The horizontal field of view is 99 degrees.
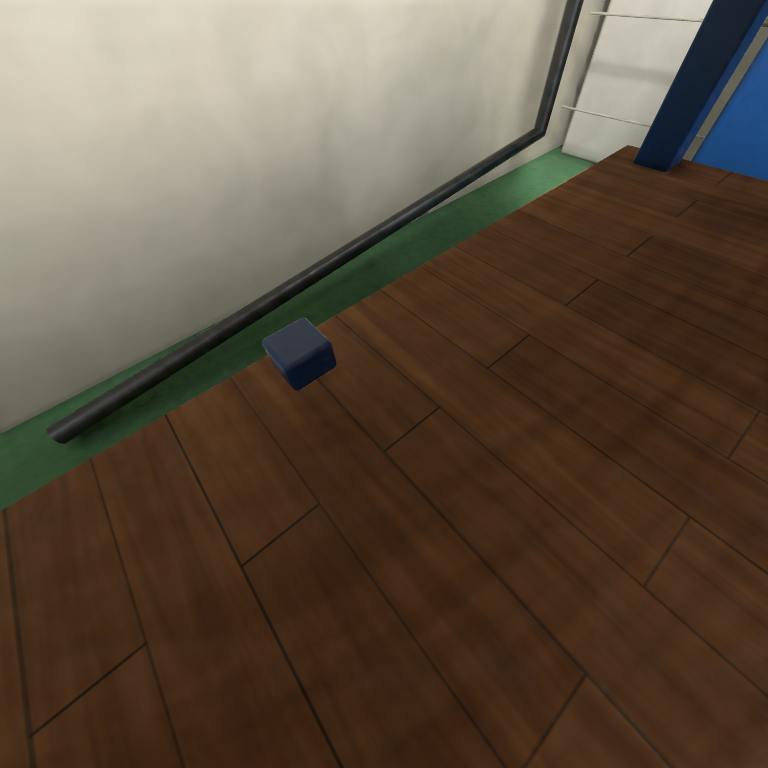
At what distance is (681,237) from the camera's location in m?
0.777

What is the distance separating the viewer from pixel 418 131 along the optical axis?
2.069 meters

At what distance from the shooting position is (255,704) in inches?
13.60

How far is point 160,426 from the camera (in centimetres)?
55.2

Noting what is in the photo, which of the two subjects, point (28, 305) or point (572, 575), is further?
point (28, 305)

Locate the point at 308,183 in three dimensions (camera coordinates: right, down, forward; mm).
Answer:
(-418, -1111, 1820)

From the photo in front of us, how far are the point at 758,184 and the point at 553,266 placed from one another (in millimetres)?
715

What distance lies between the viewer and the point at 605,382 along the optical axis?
1.815ft

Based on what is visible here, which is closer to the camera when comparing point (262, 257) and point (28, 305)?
point (28, 305)

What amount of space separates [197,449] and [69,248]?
1.451 metres

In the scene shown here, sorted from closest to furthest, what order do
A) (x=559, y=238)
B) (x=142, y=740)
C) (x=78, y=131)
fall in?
1. (x=142, y=740)
2. (x=559, y=238)
3. (x=78, y=131)

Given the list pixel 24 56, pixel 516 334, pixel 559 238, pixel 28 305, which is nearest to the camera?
pixel 516 334

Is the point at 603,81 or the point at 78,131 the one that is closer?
the point at 78,131

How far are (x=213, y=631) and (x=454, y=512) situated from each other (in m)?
0.322

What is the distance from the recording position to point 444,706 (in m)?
0.336

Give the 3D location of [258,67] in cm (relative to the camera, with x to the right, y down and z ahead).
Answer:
(-53.0, -133.6, 138.6)

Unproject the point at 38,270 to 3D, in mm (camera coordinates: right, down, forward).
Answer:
(-1397, -459, 1329)

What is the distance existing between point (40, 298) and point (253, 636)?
69.53 inches

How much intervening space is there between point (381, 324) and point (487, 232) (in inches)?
16.30

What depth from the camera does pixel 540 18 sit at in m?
2.144

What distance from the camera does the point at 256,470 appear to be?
497 mm

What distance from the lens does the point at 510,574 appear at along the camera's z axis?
40.0cm

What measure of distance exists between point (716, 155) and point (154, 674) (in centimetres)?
272.5
